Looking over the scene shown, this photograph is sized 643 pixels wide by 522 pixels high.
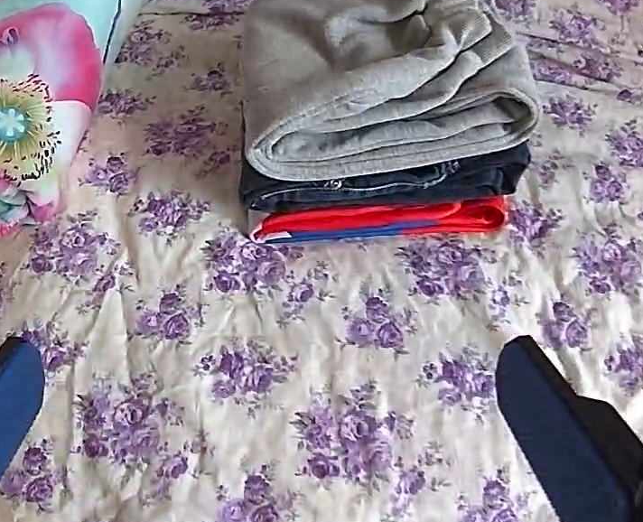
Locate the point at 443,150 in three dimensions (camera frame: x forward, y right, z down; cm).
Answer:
(40.4, 9.2, -8.1)

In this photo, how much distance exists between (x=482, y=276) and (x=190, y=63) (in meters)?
0.38

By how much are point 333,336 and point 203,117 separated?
0.863 feet

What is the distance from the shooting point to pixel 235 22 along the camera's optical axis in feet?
1.94

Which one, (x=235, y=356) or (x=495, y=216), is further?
(x=495, y=216)

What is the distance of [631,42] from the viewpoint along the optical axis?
553mm

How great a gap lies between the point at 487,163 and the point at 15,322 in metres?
0.39

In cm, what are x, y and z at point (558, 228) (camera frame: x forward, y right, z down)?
(45.9, 20.9, -2.3)

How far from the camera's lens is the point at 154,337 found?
401 mm

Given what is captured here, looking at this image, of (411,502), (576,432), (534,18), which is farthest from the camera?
(534,18)

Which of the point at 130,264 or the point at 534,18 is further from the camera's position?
the point at 534,18

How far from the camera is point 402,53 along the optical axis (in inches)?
15.60

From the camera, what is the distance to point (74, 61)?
17.62 inches

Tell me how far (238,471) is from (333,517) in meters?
0.07

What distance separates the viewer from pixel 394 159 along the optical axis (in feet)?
1.33

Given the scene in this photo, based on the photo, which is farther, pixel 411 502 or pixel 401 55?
pixel 401 55

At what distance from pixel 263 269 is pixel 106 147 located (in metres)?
0.21

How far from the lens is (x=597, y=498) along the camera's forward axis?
76mm

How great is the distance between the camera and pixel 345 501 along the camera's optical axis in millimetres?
342

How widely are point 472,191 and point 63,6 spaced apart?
41.7 centimetres

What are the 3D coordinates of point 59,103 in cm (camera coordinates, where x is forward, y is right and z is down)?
(42.5, -22.4, -13.2)

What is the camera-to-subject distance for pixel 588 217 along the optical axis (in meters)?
0.47

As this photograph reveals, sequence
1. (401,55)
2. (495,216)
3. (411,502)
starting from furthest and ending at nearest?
(495,216)
(401,55)
(411,502)
